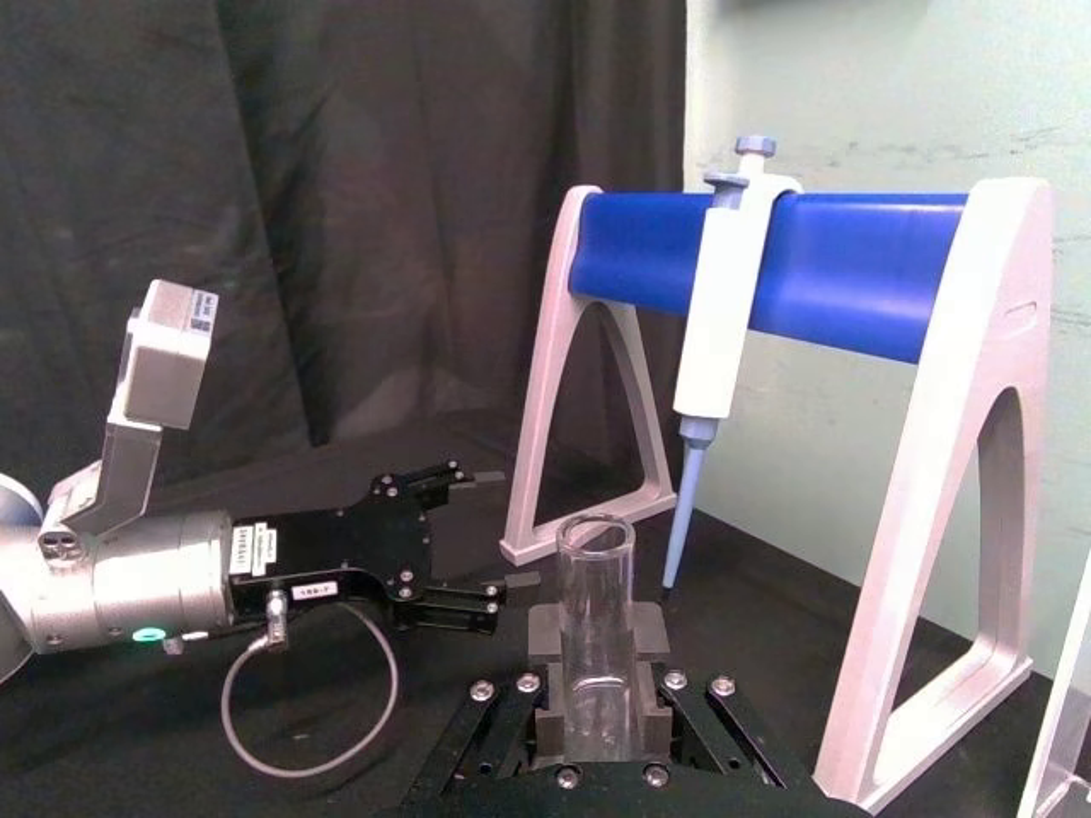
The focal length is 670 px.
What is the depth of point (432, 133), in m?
0.73
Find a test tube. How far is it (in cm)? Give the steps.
Position in the image: (592, 541)
Edges: (562, 639), (633, 637)
Size in pixels = √((633 - 562)² + (639 - 637)²) = 71 px
Real size ≈ 1.5 cm
Depth = focal length · real size / size in pixels = 670 · 1.5 / 71 = 14.2 cm
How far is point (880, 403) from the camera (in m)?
0.74
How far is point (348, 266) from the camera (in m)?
0.73
